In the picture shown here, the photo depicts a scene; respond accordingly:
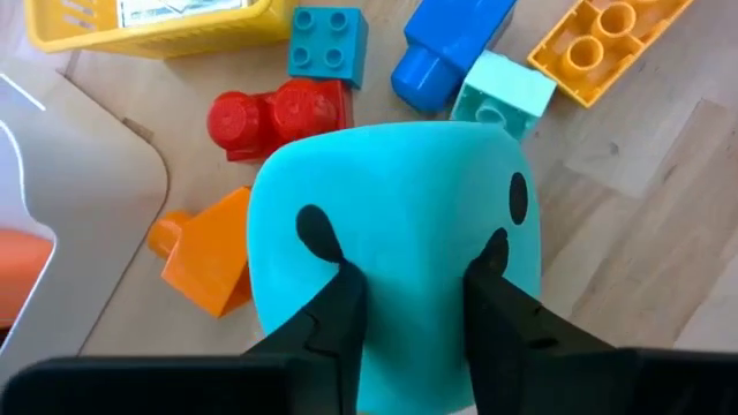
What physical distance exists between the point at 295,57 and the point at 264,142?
4.2 cm

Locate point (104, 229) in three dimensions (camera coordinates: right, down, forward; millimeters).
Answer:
(-131, 9, 181)

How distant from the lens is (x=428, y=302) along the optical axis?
0.09 metres

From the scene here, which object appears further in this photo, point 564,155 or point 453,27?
point 564,155

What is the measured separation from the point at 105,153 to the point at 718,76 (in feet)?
0.90

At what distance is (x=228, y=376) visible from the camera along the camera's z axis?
35 millimetres

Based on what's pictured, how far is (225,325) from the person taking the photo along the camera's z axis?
0.699ft

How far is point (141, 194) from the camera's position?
19.5 centimetres

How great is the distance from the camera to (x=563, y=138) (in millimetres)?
169

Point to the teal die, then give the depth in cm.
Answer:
[397,225], 8.6 cm

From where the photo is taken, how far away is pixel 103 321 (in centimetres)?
23.1

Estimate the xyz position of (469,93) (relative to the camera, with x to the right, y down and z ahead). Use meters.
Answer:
(0.039, -0.047, 0.149)

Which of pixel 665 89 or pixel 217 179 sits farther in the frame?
pixel 217 179

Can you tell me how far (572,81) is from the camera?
5.86 inches

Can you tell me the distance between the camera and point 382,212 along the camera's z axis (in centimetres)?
8.8

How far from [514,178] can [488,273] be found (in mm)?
36

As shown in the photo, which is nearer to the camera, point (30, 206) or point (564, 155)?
point (30, 206)

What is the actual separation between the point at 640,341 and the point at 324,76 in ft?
0.62
